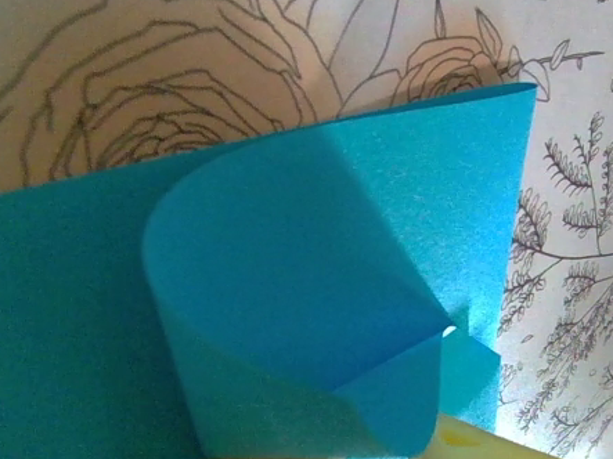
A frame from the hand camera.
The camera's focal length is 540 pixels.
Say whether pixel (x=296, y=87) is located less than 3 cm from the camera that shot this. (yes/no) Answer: no
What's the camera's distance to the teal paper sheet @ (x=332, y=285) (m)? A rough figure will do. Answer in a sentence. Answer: From the viewpoint of this photo, the teal paper sheet @ (x=332, y=285) is 0.08 m away.
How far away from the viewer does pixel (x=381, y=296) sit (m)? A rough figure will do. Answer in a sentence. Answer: The camera is separated from pixel (x=381, y=296) by 0.09 m.
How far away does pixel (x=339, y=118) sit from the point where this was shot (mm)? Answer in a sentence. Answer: In camera coordinates, pixel (x=339, y=118) has a depth of 69 mm.
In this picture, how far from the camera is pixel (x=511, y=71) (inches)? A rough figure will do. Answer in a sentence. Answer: In camera coordinates, pixel (x=511, y=71) has a depth of 3 in.
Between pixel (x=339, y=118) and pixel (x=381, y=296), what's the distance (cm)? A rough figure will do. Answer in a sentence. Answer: The distance of pixel (x=339, y=118) from pixel (x=381, y=296) is about 3 cm.
